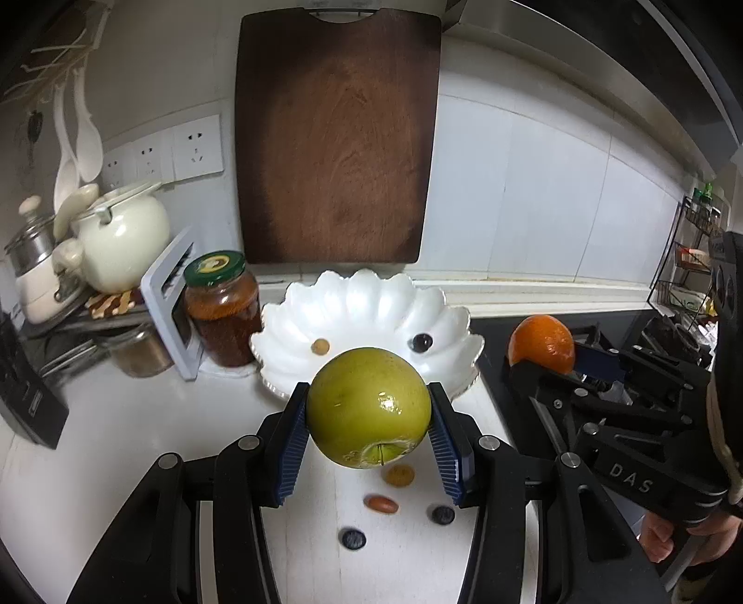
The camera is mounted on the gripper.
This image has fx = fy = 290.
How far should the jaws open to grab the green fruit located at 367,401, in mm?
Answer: 45 mm.
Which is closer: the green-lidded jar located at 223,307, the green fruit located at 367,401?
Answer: The green fruit.
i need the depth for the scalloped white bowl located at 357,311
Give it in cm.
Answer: 45.6 cm.
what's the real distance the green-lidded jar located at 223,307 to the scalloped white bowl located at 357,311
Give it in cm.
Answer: 21.4 cm.
